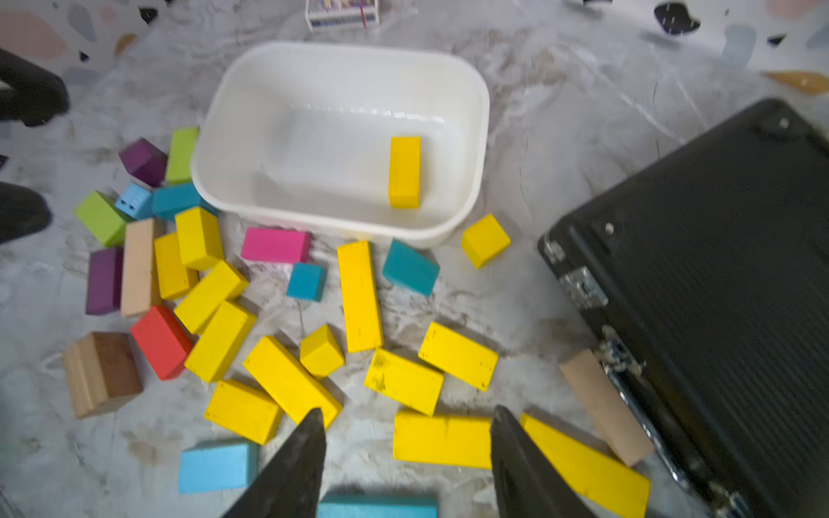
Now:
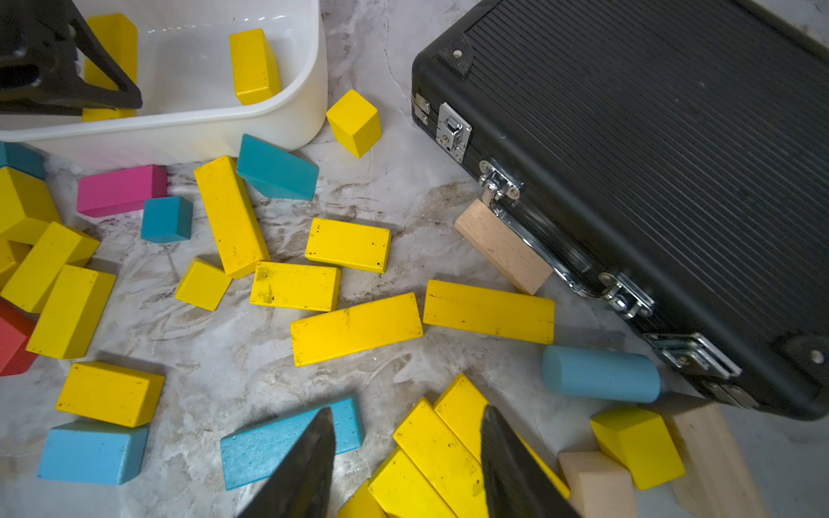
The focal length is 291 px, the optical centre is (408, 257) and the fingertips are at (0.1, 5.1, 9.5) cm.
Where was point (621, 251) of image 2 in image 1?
[741, 472]
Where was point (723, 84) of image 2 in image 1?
out of view
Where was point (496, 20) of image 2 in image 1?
[654, 202]
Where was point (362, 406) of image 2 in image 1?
[440, 512]
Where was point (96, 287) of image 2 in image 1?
[244, 327]
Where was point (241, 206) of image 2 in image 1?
[372, 292]
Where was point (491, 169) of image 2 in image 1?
[616, 339]
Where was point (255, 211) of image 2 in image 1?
[378, 294]
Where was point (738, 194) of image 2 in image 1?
out of view
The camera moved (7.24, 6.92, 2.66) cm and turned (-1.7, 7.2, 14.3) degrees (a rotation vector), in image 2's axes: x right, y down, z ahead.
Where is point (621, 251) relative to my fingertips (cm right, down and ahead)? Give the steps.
In image 1: (741, 472)
Lens distortion: small, but non-square pixels can throw off triangulation
Estimated depth ≈ 16.8 cm
Right of the camera = (x − centre x) × depth / focal length = (621 − 408) × 16.8 / 291 = 12.3 cm
Down from the camera = (y − centre y) × depth / focal length = (251 − 257) × 16.8 / 291 = -0.3 cm
From the fingertips = (right, down, depth) − fingertips = (12.3, -0.3, 16.8) − (0.1, 5.1, 9.5) = (12.2, -5.4, 7.3) cm
Between the fingers? no
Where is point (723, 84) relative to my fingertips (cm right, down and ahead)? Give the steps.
In image 1: out of view, so can't triangulate
Estimated depth ≈ 18.6 cm
Right of the camera ≈ 20.3 cm
Down from the camera ≈ -10.3 cm
From the fingertips = (right, down, depth) − fingertips = (20.3, -10.3, 18.6) − (0.1, 5.1, 9.5) = (20.2, -15.4, 9.1) cm
Between the fingers? no
